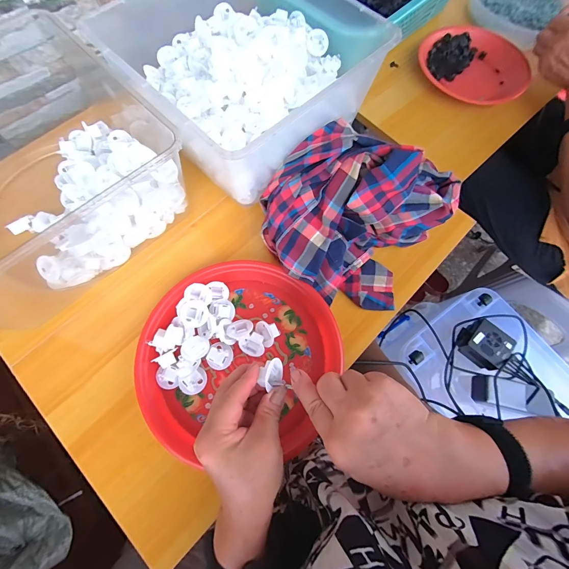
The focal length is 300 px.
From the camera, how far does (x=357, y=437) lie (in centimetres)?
21.3

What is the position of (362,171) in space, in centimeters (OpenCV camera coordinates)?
(9.5, -13.8, 36.3)

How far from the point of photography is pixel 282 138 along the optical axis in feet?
1.277

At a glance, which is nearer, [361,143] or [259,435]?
[259,435]

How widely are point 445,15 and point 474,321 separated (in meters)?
0.636

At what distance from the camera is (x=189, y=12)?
579 millimetres

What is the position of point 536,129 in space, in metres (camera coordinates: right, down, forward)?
(0.479, -0.296, 0.566)

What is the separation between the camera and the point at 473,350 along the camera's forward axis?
1.965ft

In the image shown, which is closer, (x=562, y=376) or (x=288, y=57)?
(x=288, y=57)

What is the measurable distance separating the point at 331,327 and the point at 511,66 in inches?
22.64

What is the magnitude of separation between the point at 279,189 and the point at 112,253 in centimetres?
22.8

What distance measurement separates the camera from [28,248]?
0.874 ft

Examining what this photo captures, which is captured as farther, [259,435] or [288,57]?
[288,57]

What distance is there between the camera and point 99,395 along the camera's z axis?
35.5 centimetres

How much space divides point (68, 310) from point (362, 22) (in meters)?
0.546

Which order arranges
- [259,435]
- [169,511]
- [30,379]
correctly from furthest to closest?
[30,379] → [169,511] → [259,435]

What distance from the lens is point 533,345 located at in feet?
2.207

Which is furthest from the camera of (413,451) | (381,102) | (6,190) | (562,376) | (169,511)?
(562,376)

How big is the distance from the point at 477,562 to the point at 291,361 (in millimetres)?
235

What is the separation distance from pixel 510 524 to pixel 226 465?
192 millimetres

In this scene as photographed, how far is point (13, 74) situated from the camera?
52.7 centimetres

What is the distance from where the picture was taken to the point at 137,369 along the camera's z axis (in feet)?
1.128

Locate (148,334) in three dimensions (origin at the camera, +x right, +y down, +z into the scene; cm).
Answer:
(-16.3, 6.0, 35.7)
